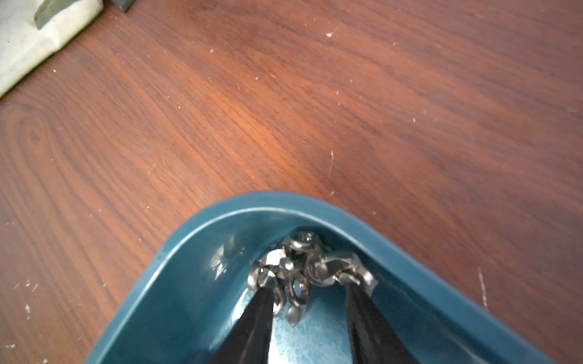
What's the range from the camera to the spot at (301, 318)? 4.2 in
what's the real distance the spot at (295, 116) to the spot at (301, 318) 4.4 in
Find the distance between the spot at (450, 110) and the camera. 4.5 in
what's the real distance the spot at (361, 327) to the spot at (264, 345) 1.4 in
